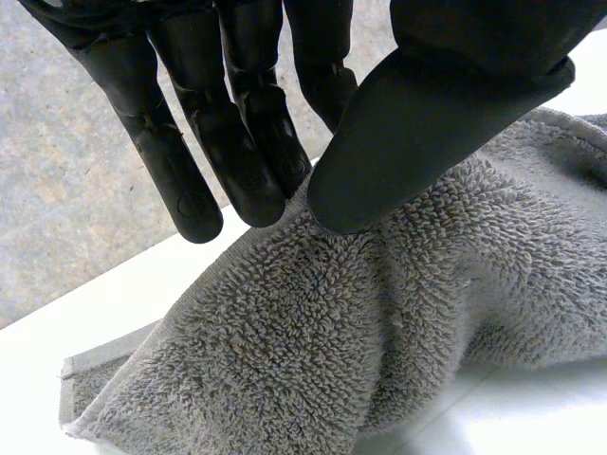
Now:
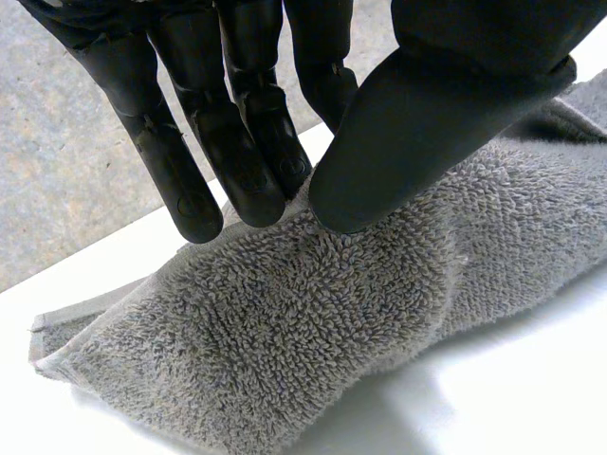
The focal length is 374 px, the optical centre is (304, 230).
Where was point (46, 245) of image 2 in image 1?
[70, 269]
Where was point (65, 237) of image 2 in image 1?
[89, 260]
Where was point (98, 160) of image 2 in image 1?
[121, 184]
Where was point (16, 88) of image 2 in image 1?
[45, 116]
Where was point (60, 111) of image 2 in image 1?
[86, 137]
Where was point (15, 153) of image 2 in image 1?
[42, 178]
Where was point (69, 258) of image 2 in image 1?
[92, 281]
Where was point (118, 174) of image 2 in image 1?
[140, 198]
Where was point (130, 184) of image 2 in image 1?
[152, 207]
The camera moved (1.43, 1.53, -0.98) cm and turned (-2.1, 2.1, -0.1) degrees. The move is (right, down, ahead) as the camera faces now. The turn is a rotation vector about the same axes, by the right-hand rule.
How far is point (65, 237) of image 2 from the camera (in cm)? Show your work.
In image 1: (89, 260)
Lens distortion: small
Corrected for the turn = (89, 260) rotated by (2.1, -2.1, 0.1) degrees = (71, 246)
Parallax in y = 246 - 237 = 9 px, too small to triangulate
Estimated depth ≈ 59.2 cm
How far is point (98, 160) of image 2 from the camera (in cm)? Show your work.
In image 1: (121, 184)
Lens distortion: small
Corrected for the turn = (121, 184) rotated by (2.1, -2.1, 0.1) degrees = (103, 169)
Parallax in y = 169 - 160 = 9 px, too small to triangulate
Estimated depth ≈ 58.2 cm
